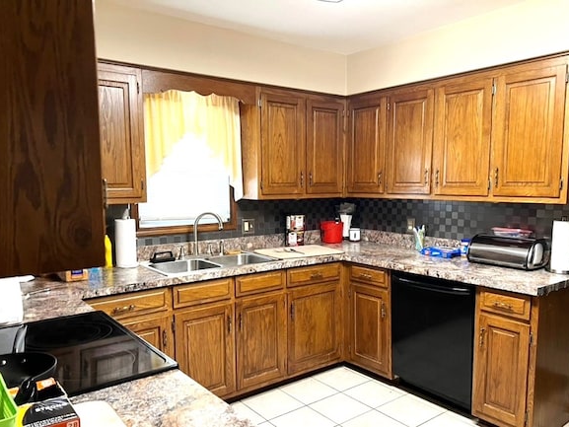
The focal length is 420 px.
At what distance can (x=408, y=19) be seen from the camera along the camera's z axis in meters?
2.86

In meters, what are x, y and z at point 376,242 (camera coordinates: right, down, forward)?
(0.86, 0.27, 3.95)

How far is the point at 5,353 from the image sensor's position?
1420 millimetres

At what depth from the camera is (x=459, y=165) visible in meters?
2.96

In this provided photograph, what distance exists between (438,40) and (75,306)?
2.88 meters

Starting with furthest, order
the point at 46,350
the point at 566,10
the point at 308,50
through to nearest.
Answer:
the point at 308,50 > the point at 566,10 > the point at 46,350

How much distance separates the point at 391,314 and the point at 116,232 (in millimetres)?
1986

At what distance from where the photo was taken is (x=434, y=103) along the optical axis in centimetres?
310

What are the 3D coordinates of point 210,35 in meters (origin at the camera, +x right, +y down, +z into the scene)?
(-0.52, -1.26, 3.02)

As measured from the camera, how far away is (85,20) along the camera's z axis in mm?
663

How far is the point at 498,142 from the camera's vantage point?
272 cm

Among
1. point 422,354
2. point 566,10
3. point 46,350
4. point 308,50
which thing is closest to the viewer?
point 46,350

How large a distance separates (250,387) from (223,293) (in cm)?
73

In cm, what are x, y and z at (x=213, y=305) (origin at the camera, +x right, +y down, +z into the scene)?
(-46, 60, 278)

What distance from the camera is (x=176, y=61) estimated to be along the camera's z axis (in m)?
2.89

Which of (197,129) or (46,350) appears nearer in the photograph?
(46,350)

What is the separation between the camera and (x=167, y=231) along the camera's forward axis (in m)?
3.21

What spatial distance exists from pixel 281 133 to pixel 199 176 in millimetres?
740

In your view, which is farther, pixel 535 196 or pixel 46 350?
pixel 535 196

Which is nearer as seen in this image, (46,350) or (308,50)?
(46,350)

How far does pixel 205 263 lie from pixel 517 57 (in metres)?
2.51

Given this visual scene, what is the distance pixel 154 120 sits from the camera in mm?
3058

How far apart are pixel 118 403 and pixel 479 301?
6.94 feet
